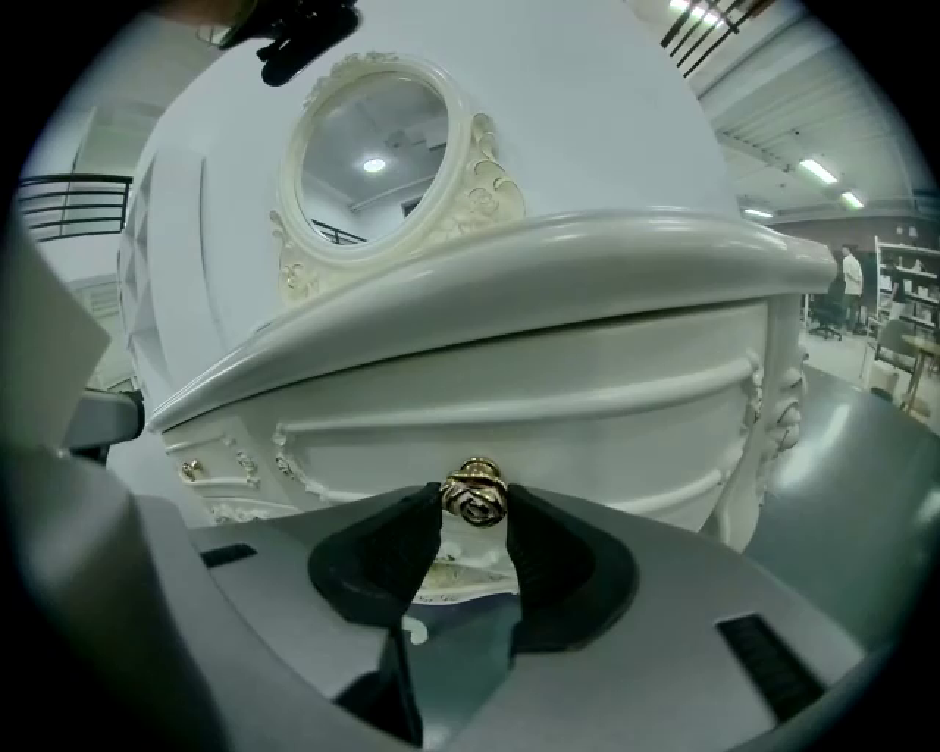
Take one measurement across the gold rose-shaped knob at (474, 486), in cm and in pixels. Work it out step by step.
Physical size ≈ 2.5 cm
Endpoints: (474, 458), (474, 525)
Size in the image = 525 - 458 = 67 px
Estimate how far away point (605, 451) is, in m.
0.071
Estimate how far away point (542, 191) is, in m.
0.379
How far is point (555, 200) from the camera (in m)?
0.382
